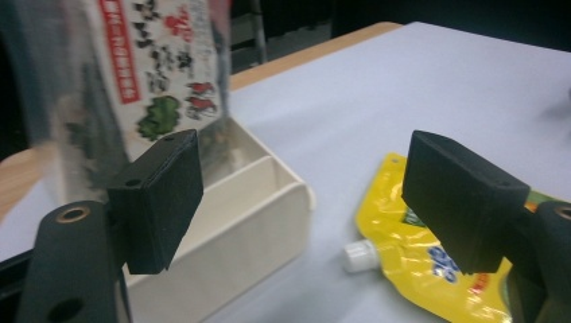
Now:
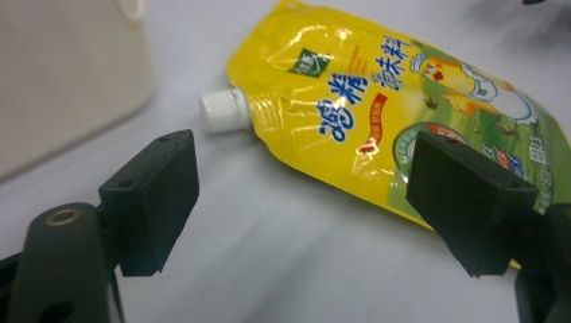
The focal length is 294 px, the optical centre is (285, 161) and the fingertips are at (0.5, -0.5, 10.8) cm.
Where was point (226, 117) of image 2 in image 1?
[362, 261]
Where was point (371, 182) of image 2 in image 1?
[485, 320]
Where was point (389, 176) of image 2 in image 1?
[502, 316]
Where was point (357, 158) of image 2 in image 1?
[469, 298]
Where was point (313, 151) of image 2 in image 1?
[430, 289]
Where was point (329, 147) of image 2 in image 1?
[443, 287]
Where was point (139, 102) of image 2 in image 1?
[299, 251]
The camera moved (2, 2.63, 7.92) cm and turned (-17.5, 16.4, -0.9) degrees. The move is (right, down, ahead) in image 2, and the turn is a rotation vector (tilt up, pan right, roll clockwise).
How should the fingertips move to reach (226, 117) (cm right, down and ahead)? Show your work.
Same point in image 1: (362, 261)
Lens distortion: small
With the camera's turn undone = (362, 261) rotated by (17.5, -16.4, 0.9) degrees = (273, 166)
Disparity in y = 166 - 117 = 49 px
Pixels from centre = 166 - 161 = 5 px
Depth = (focal length × move down - pixels from centre × move ahead) / disparity = (294 × 2.63 - 5 × 7.92) / 49 = (773.22 - 39.6) / 49 = 733.62 / 49 = 15.0 cm
Right of the camera = (x - centre x) × depth / focal length = (226 - 285) × 15.0 / 294 = -3.0 cm
Down from the camera = (y - centre y) × depth / focal length = (117 - 161) × 15.0 / 294 = -2.2 cm
Offset = (right, down, depth) - fingertips = (-3.0, -2.2, 15.0) - (0.5, -0.5, 10.8) = (-3.5, -1.7, 4.2) cm
Between the fingers? no
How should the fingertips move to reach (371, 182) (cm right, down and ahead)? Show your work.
Same point in image 1: (485, 320)
Lens distortion: small, but there's too little parallax to triangulate reliably
Estimated depth ≈ 14.0 cm
Right of the camera = (x - centre x) × depth / focal length = (371 - 285) × 14.0 / 294 = 4.1 cm
Down from the camera = (y - centre y) × depth / focal length = (182 - 161) × 14.0 / 294 = 1.0 cm
Offset = (right, down, depth) - fingertips = (4.1, 1.0, 14.0) - (0.5, -0.5, 10.8) = (3.6, 1.5, 3.2) cm
Between the fingers? no
